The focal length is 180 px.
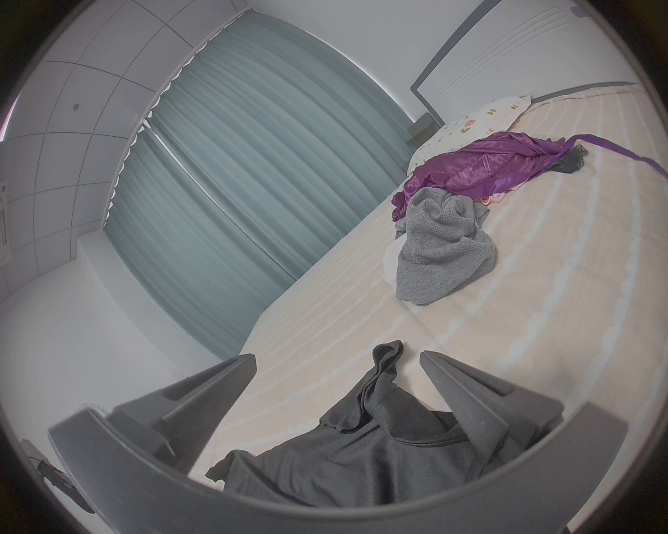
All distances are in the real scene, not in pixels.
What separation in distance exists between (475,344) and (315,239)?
1.417 metres

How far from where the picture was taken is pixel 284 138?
1213 mm

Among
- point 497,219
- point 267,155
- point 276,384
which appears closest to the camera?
point 497,219

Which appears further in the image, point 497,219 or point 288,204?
point 288,204

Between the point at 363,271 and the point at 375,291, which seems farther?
the point at 363,271

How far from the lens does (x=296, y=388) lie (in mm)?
324

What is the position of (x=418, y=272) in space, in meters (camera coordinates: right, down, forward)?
(0.131, 0.008, 0.264)

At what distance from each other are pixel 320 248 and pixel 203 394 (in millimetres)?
1493

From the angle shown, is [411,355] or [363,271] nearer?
[411,355]

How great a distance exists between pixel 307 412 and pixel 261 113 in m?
1.818

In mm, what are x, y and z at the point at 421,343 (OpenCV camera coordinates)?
(114, 99, 210)

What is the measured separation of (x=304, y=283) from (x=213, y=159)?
136.8 centimetres

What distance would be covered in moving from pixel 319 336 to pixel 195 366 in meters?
2.275

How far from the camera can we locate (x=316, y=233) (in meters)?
1.484

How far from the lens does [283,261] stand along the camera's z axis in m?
1.561

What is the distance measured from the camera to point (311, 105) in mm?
1125

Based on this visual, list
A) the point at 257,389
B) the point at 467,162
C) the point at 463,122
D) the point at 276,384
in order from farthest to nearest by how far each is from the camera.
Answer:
the point at 463,122
the point at 257,389
the point at 276,384
the point at 467,162

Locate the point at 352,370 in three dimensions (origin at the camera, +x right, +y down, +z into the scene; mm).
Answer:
(31, 164, 264)

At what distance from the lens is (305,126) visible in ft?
3.890

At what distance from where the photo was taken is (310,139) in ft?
4.024

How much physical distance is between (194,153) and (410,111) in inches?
73.86

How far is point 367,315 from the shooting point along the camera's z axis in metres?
0.348

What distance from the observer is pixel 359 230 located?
97.6 centimetres
